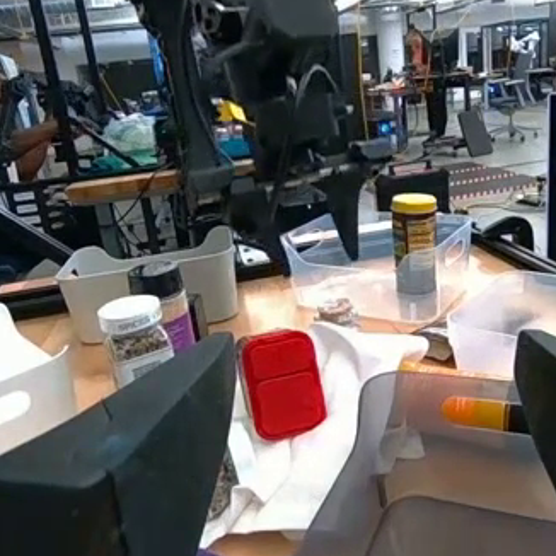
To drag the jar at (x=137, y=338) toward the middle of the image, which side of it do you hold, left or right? Right
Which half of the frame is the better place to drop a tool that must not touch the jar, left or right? Right
